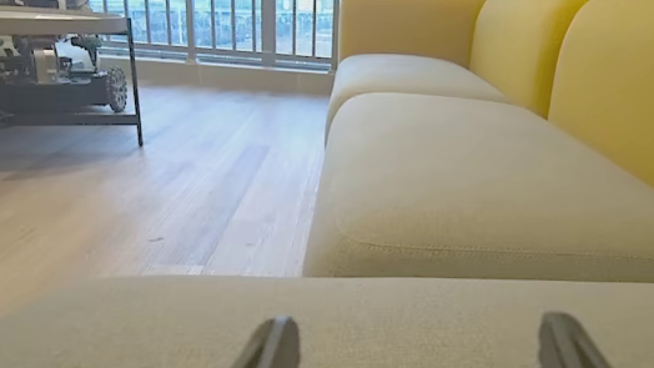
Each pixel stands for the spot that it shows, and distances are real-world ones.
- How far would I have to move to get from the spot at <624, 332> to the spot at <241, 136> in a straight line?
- around 2.38 meters
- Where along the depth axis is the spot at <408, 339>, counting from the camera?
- around 0.41 meters
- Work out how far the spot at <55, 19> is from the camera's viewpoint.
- around 2.05 meters
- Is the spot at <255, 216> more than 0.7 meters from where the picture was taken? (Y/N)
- Y
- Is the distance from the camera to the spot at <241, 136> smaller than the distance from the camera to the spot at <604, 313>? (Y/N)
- N
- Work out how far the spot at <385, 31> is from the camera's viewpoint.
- around 2.94 meters
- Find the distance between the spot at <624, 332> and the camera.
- around 0.42 meters
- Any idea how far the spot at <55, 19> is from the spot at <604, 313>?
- around 1.98 meters
